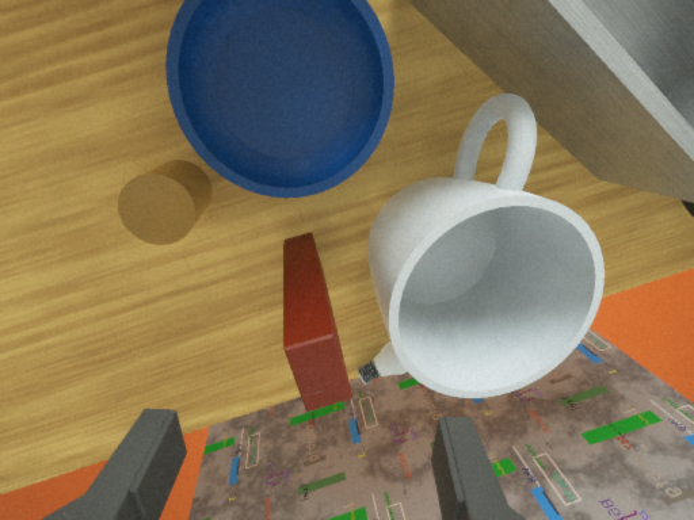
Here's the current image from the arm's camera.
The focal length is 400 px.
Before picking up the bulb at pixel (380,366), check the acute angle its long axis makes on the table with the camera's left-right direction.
28 deg
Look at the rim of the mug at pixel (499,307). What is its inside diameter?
8.4cm
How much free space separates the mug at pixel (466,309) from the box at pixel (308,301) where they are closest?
2.0cm
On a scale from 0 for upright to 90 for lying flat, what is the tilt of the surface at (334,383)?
90 deg
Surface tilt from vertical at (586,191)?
90 deg
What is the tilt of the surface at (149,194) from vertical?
90 deg
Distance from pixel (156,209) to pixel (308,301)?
7.4cm
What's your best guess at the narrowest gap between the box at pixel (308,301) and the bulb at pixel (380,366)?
5.9cm
